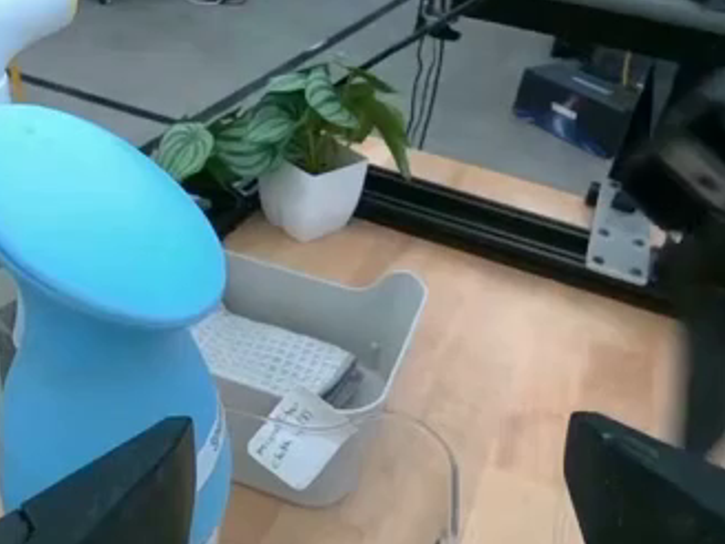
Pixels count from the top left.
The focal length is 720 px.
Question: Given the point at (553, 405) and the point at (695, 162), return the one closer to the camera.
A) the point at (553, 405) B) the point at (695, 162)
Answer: B) the point at (695, 162)

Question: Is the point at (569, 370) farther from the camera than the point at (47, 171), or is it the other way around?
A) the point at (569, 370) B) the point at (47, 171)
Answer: A) the point at (569, 370)

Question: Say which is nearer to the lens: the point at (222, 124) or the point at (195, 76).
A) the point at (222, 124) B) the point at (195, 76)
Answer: A) the point at (222, 124)

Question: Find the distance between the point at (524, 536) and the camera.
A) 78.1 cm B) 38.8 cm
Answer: B) 38.8 cm

